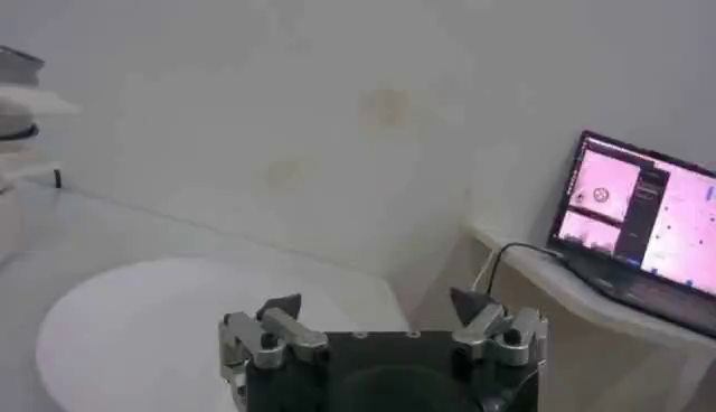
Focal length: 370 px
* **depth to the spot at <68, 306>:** 13.0 in
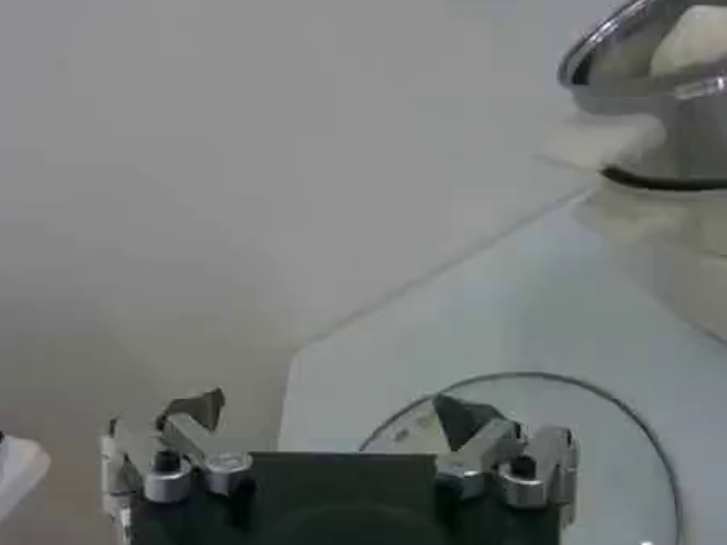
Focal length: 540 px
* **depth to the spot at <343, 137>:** 27.2 in
